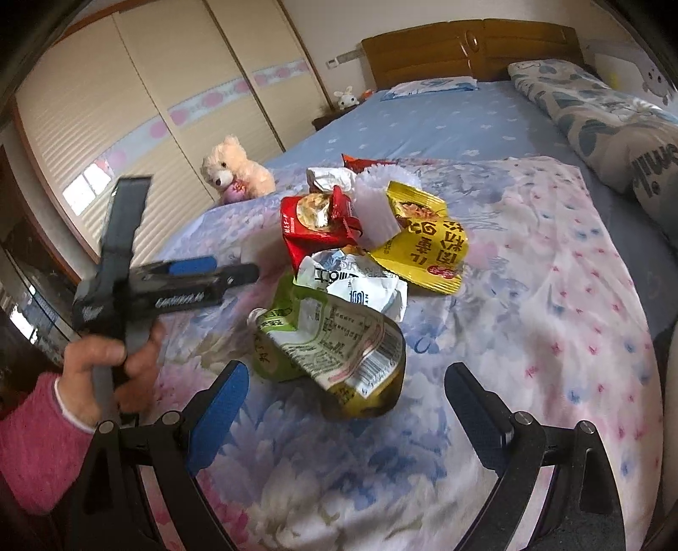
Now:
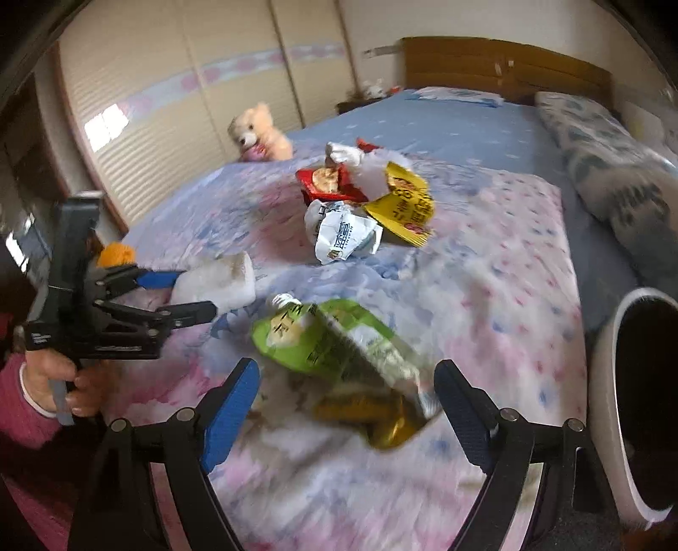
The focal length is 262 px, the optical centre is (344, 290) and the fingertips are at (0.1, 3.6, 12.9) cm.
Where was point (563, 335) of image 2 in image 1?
[641, 378]
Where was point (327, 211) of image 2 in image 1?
[328, 278]
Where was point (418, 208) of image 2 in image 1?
[445, 245]
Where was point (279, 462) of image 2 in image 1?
out of view
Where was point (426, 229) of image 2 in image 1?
[458, 269]
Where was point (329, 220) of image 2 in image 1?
[334, 290]
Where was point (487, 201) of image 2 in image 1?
[515, 206]
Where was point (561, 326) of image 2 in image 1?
[637, 368]
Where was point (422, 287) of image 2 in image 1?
[472, 356]
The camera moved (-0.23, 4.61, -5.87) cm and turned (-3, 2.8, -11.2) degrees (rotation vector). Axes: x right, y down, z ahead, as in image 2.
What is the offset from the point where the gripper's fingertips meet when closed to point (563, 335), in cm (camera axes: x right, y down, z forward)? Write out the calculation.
Match in image 1: (641, 378)
Lens distortion: too large to triangulate
Depth ≈ 13.5 cm
Right of the camera ≈ 15.6 cm
Down from the camera ≈ 3.2 cm
From the fingertips = (right, down, depth) - fingertips = (15.6, 3.2, 13.5) - (0.1, 3.6, 12.9) = (15.5, -0.4, 0.6) cm
Would the fingertips close on that exact spot? no
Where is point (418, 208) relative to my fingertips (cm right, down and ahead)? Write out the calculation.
Match in image 1: (445, 245)
Lens distortion: too large to triangulate
Depth ≈ 20.5 cm
Right of the camera ≈ 6.1 cm
Down from the camera ≈ -6.9 cm
From the fingertips = (right, down, depth) - fingertips = (6.1, -6.9, 20.5) - (0.1, 3.6, 12.9) = (6.0, -10.5, 7.6) cm
Would the fingertips close on that exact spot? no
